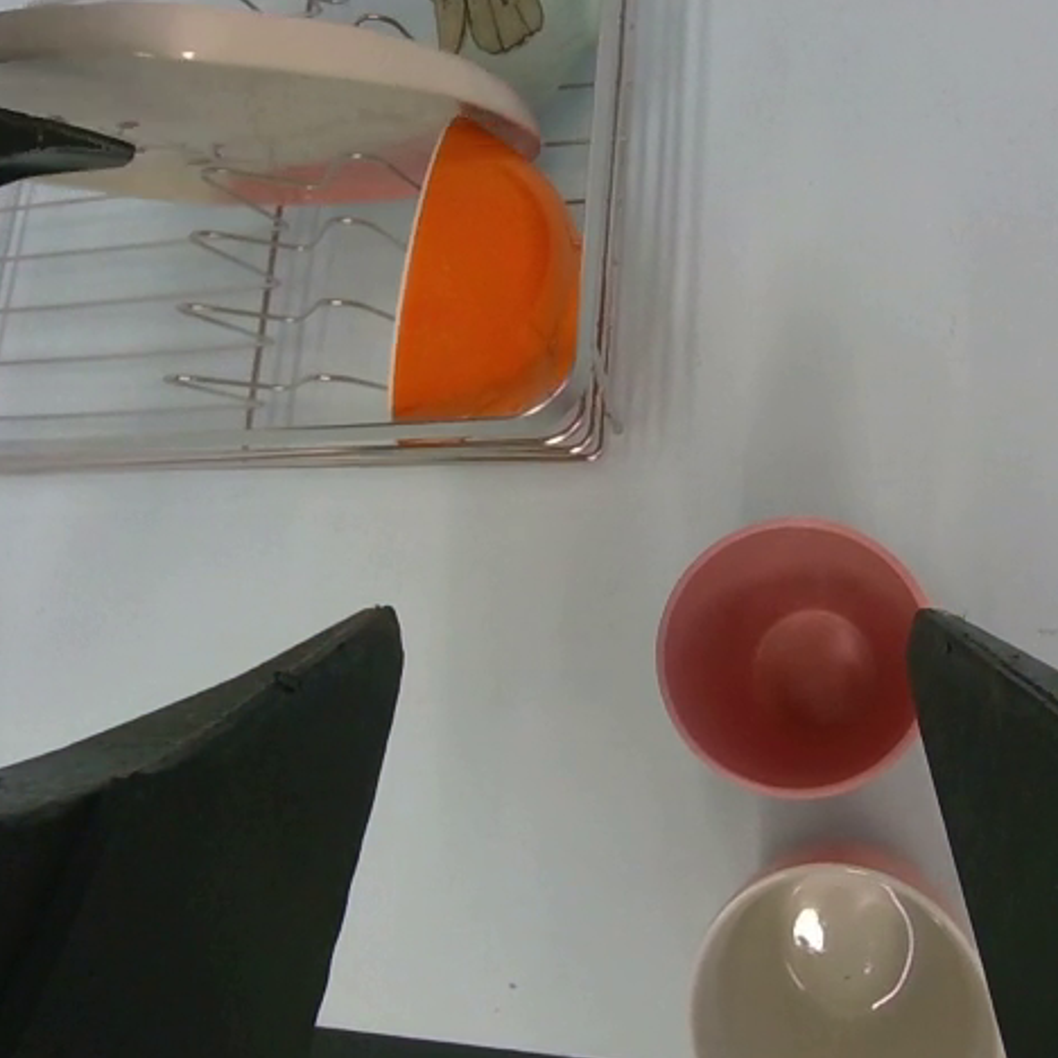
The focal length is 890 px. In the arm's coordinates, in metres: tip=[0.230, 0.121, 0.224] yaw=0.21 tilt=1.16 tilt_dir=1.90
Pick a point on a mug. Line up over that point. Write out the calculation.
Mug: at (830, 977)
Going straight down, the gripper lands at: (799, 705)
Gap right in the image ≈ 0.007 m
Gap up in the image ≈ -0.096 m
Image right, in the arm's axes = (cos(yaw), sin(yaw)) = (cos(0.21), sin(0.21)) = (0.978, 0.208)
Image up, in the arm's axes = (-sin(yaw), cos(yaw)) = (-0.208, 0.978)
Move = gap right · image right + gap up · image up = 0.007 · (0.978, 0.208) + (-0.096) · (-0.208, 0.978) = (0.027, -0.092) m
New position = tip + move = (0.230, 0.121) + (0.027, -0.092) = (0.257, 0.029) m
Distance to move = √(0.027² + (-0.092)²) = 0.096 m
Lined up before the move (within 0.02 m)? 0.096 ≥ 0.02, so no
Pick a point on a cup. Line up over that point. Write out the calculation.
Cup: at (792, 656)
Going straight down, the gripper lands at: (799, 705)
Gap right in the image ≈ -0.002 m
Gap up in the image ≈ 0.019 m
Image right, in the arm's axes = (cos(yaw), sin(yaw)) = (cos(0.21), sin(0.21)) = (0.978, 0.208)
Image up, in the arm's axes = (-sin(yaw), cos(yaw)) = (-0.208, 0.978)
Move = gap right · image right + gap up · image up = -0.002 · (0.978, 0.208) + 0.019 · (-0.208, 0.978) = (-0.006, 0.018) m
New position = tip + move = (0.230, 0.121) + (-0.006, 0.018) = (0.224, 0.139) m
Distance to move = √((-0.006)² + 0.018²) = 0.019 m
Lined up before the move (within 0.02 m)? 0.019 < 0.02, so yes
